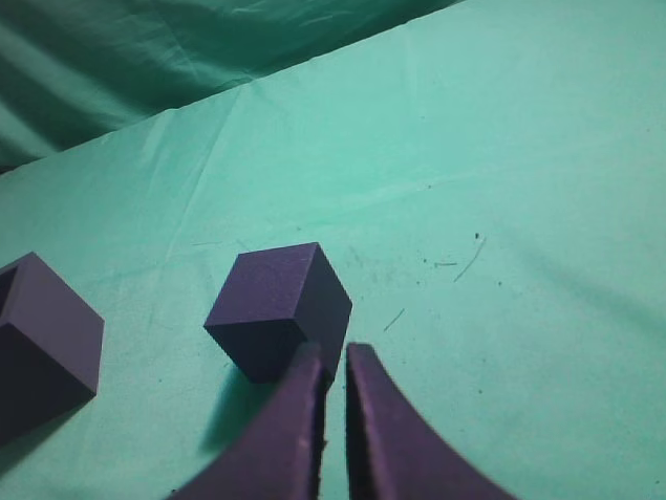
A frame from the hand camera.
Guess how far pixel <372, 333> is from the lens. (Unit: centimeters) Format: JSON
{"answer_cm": 29.4}
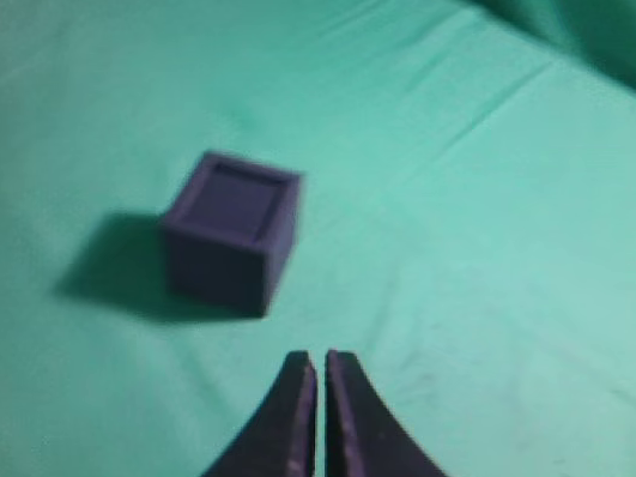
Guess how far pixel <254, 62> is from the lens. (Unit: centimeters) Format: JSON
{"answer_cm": 66.7}
